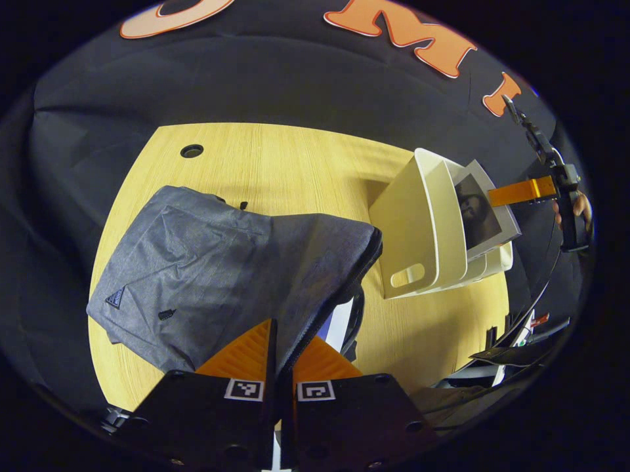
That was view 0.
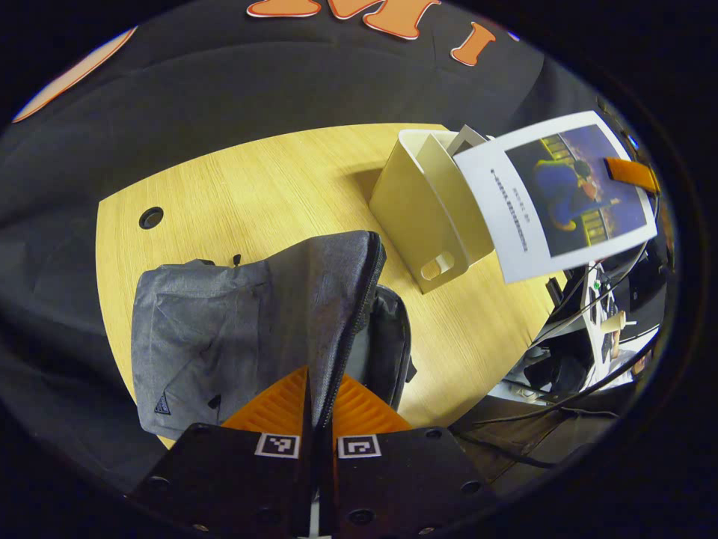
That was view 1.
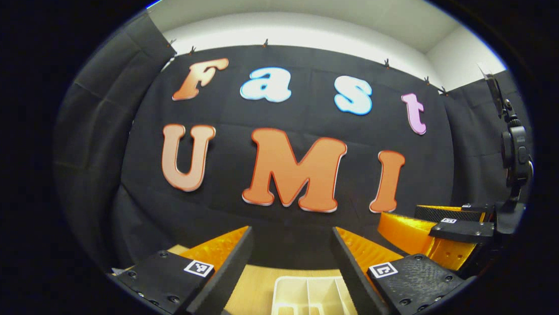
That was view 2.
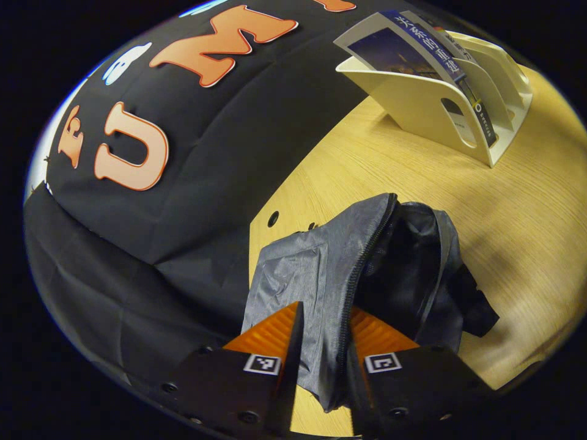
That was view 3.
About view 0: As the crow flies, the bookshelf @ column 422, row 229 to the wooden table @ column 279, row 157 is 35.5 cm.
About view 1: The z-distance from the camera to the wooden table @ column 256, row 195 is 40.7 cm.
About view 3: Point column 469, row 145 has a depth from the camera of 15.6 cm.
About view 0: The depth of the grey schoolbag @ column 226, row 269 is 28.1 cm.
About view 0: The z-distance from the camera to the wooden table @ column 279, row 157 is 45.9 cm.
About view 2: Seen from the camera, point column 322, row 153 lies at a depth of 57.8 cm.
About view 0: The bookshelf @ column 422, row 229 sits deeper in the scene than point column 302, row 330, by 20.0 cm.
